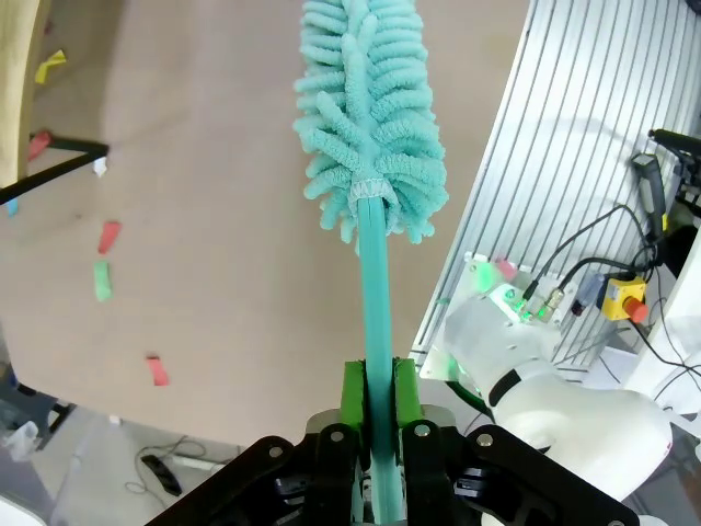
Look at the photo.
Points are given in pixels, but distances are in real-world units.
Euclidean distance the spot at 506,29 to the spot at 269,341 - 17.6 inches
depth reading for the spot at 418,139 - 5.6 inches
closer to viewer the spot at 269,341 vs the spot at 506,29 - the spot at 506,29
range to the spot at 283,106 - 14.1 inches
